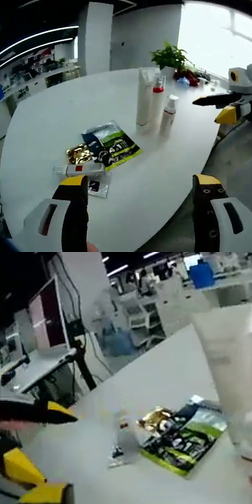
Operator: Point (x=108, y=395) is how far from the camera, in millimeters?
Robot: 631 mm
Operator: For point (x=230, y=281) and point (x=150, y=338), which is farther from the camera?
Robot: point (x=150, y=338)
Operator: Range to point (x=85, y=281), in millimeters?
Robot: 4616 mm
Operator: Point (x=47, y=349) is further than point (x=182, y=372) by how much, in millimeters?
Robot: 289 mm
